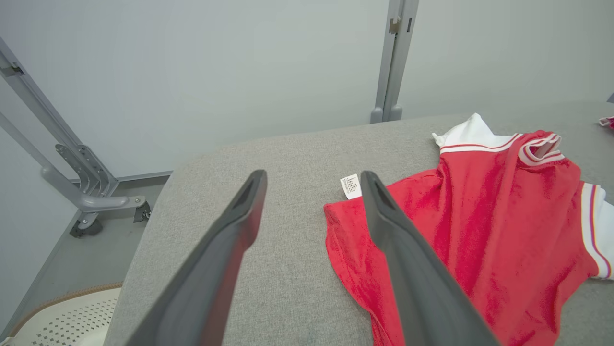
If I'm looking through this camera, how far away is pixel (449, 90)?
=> 76.9 centimetres.
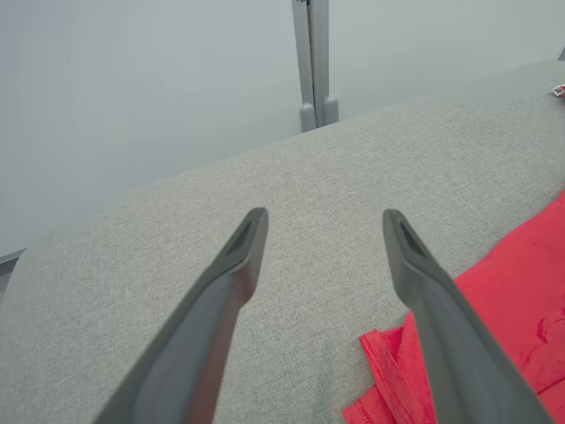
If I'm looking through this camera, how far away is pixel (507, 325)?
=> 23.1 centimetres.
